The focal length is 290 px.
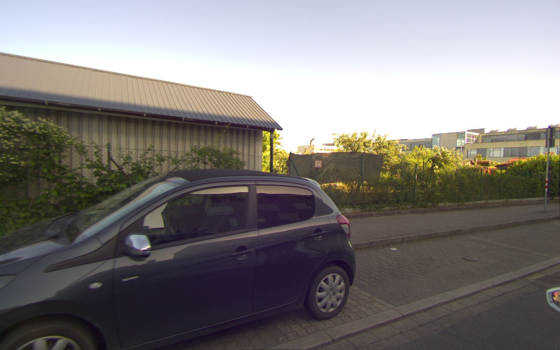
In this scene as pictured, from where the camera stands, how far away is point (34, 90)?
5.12m

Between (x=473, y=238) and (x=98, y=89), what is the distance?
29.4 feet

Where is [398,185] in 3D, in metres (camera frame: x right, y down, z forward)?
(3.84, 0.28, 9.47)

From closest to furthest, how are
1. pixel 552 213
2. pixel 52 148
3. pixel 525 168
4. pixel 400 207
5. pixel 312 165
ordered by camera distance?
pixel 52 148
pixel 312 165
pixel 400 207
pixel 552 213
pixel 525 168

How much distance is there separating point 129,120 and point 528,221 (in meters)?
11.8

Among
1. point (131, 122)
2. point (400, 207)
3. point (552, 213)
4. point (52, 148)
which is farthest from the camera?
point (552, 213)

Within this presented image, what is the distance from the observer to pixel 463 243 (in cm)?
623

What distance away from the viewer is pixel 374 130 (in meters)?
12.2

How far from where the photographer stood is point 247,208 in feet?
8.34

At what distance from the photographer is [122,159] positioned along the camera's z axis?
20.0 ft

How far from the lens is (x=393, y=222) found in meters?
7.33

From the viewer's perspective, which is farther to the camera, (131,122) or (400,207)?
(400,207)

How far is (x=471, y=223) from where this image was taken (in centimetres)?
778

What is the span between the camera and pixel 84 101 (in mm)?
5385

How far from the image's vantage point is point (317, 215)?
9.62 feet

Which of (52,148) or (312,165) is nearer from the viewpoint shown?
(52,148)

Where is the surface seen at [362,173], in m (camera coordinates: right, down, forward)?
(2.88, -0.14, 10.35)

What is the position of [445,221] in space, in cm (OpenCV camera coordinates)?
(447, 118, 785)

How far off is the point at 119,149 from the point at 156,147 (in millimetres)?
857

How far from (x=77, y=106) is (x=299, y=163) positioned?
204 inches

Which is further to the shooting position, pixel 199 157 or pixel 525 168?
pixel 525 168

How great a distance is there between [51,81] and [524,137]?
10364cm

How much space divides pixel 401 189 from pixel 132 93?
813cm
